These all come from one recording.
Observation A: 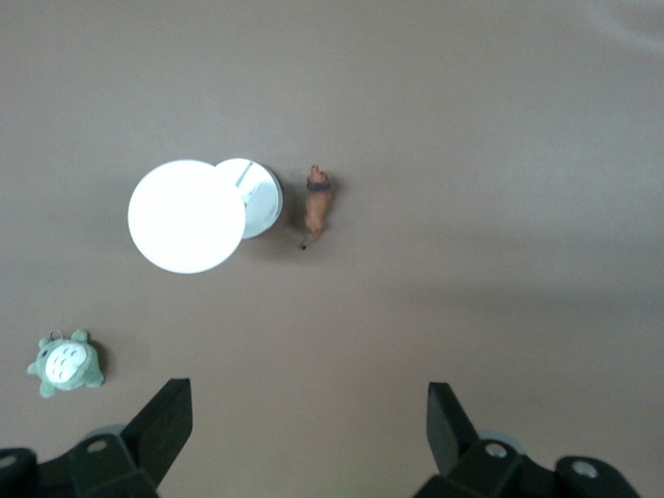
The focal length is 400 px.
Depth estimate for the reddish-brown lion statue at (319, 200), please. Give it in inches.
22.3 in
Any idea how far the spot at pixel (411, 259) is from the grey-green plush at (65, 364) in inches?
22.2 in
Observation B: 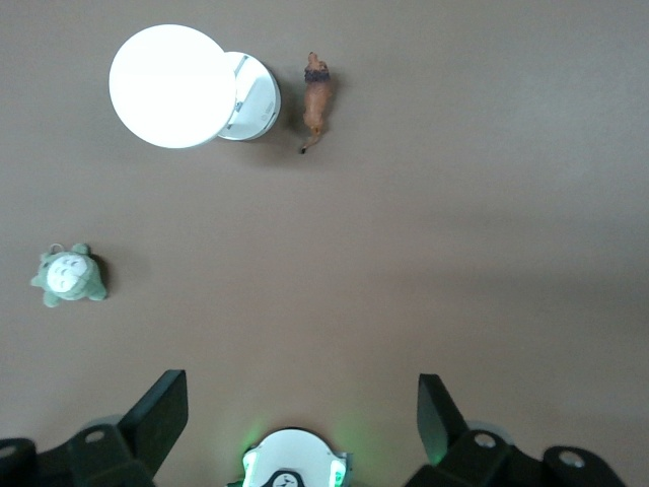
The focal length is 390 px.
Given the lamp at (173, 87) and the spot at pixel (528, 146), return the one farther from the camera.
The spot at pixel (528, 146)
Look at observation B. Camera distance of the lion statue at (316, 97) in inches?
20.4 in
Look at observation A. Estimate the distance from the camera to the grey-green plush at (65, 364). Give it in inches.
24.5 in
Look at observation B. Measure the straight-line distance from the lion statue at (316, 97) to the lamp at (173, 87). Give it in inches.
8.1 in
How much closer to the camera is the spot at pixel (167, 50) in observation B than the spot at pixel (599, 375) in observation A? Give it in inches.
11.2 in
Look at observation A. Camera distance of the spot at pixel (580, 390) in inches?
25.7 in
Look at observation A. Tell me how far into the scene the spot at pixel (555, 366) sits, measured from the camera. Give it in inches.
25.5 in
